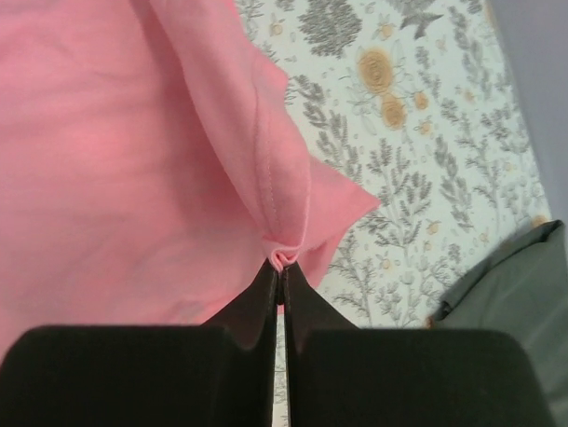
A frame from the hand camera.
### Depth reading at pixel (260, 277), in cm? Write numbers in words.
Twelve centimetres

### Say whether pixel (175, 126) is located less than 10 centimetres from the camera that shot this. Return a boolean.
False

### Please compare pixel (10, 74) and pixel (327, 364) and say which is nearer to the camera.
Pixel (327, 364)

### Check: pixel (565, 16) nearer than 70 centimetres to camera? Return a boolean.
True

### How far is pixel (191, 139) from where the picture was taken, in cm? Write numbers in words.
Twenty-six centimetres

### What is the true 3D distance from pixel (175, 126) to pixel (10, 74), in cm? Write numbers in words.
Ten centimetres

